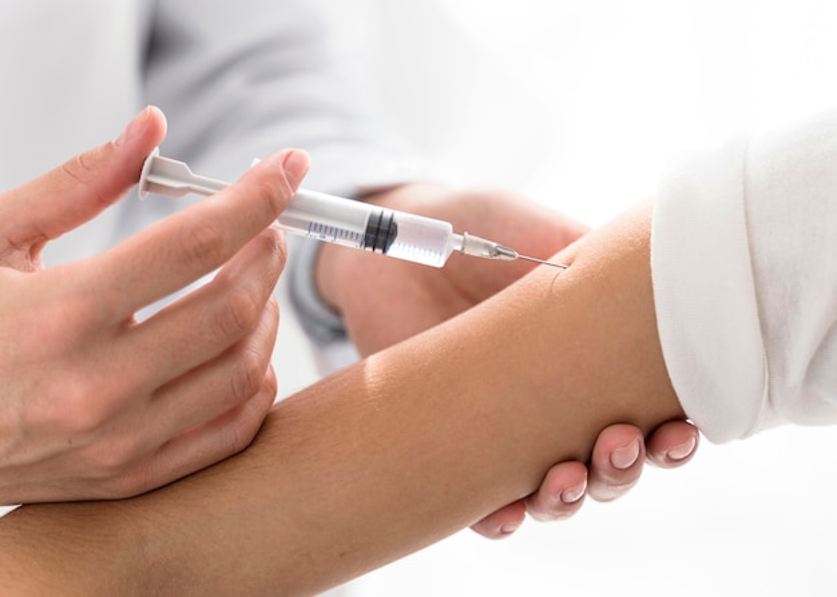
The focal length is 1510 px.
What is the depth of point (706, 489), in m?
0.687
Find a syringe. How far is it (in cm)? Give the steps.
Location: (340, 218)
Opposite edges: (143, 174), (564, 266)
Size in pixels = √((564 − 143)² + (266 − 174)²) = 431 px
Physical size ≈ 13.3 cm
Distance from the camera = focal length × physical size / size in pixels = 1510 × 13.3 / 431 = 46.6 cm
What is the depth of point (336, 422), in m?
0.475
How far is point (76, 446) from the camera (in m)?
0.434
